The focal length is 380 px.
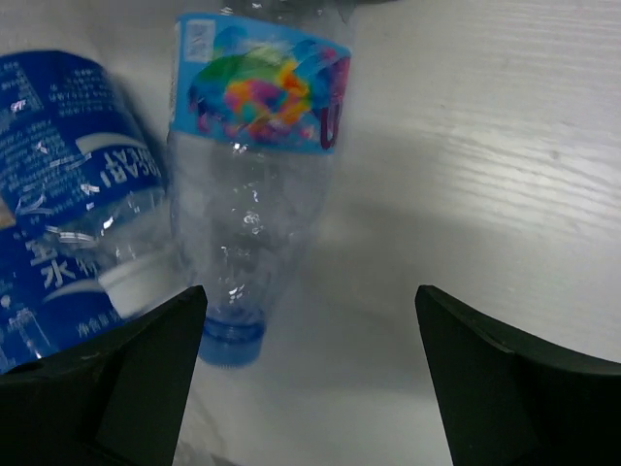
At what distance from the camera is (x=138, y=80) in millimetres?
199

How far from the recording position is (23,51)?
0.518 ft

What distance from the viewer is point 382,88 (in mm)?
168

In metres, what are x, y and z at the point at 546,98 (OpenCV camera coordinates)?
(0.094, -0.054, 0.153)

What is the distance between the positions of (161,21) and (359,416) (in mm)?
219

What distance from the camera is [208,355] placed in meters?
0.169

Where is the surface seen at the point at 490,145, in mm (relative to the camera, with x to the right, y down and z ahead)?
(75, -37, 160)

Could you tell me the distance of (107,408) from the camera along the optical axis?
81 millimetres

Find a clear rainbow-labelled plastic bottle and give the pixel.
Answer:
[253, 194]

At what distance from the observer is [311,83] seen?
13.1cm

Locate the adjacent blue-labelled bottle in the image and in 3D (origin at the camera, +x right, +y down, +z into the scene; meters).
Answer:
[58,215], at (-0.105, -0.008, 0.159)

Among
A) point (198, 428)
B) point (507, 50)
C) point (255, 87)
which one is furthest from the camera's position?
point (198, 428)

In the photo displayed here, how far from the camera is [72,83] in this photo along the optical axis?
164 mm

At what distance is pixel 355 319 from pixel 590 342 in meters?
0.099

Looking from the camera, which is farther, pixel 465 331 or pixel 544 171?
pixel 544 171

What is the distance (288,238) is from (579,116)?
0.421 feet

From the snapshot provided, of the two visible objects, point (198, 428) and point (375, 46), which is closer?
point (375, 46)

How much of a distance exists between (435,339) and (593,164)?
3.86 inches

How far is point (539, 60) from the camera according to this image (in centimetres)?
15.2
